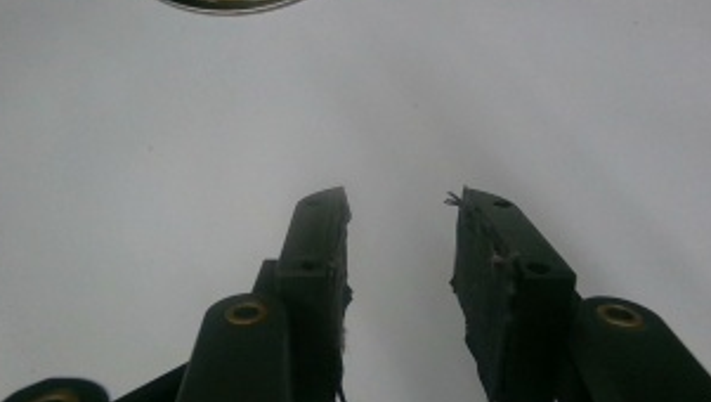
depth of pixel x=213, y=17
Measure in inches.
Answer:
10.1
What's the 3D distance pixel x=631, y=176 to pixel x=620, y=65, in inches?
Answer:
2.2
How far away does pixel x=268, y=60 sit from the point where this was shot, in inches?
Answer:
9.7
Estimate depth: pixel x=308, y=53. Measure in inches.
Answer:
9.7
